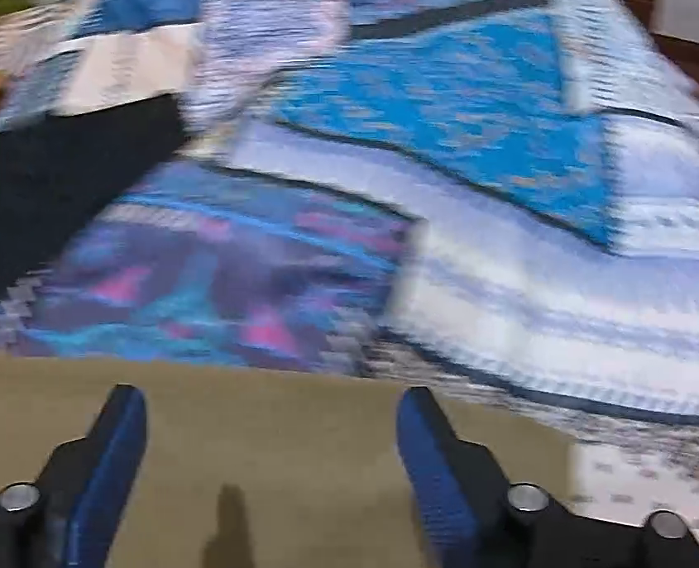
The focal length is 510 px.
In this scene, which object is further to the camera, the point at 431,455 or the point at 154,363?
the point at 154,363

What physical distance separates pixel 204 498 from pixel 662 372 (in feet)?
0.92

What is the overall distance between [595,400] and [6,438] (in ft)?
1.08

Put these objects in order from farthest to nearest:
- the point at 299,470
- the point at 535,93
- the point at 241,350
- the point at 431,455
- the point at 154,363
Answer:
the point at 535,93 > the point at 241,350 > the point at 154,363 > the point at 299,470 > the point at 431,455

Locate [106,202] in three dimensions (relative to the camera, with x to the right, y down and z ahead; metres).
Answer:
(-0.225, -0.077, 0.434)

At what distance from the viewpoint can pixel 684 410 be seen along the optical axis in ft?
0.87

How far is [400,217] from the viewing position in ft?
1.05

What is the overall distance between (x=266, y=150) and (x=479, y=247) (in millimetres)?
156

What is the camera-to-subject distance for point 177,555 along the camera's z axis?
17.5cm

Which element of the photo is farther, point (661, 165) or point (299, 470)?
point (661, 165)

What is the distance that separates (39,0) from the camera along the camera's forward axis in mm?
1355

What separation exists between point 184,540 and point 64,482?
13.0 centimetres

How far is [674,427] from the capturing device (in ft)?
0.86

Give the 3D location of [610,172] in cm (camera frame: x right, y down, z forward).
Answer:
(21.1, -8.6, 36.4)

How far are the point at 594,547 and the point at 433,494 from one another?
0.03 m

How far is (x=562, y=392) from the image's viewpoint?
29.7 centimetres

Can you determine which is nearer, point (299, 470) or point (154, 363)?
point (299, 470)

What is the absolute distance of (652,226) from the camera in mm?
340

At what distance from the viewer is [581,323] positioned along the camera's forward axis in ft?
1.04

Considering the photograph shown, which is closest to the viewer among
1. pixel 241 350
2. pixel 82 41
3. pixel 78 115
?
pixel 241 350

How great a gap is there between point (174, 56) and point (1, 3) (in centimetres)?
123.6

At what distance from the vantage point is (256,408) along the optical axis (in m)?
0.22

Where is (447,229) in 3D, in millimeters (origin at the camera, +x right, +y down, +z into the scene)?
(64, -35, 327)
